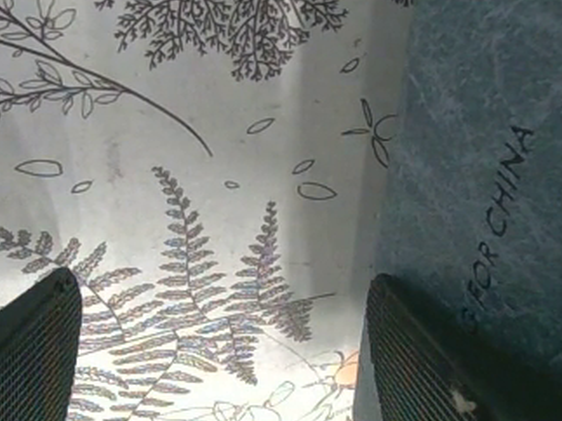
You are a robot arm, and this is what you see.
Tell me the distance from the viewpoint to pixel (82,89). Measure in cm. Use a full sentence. From the viewpoint of this photo, pixel (82,89) is 13.3 centimetres away.
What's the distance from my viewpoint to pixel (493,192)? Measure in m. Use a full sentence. Pixel (493,192) appears at a camera distance of 0.109 metres.
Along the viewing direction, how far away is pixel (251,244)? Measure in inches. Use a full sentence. The camera sees pixel (251,244) at a depth of 6.7 inches.
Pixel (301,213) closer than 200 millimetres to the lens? yes
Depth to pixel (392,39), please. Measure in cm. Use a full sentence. The estimated depth of pixel (392,39) from the camera is 14.8 centimetres.
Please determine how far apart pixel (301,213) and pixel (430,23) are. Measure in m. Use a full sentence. A straight line from pixel (301,213) to pixel (430,23) would be 0.062 metres long.
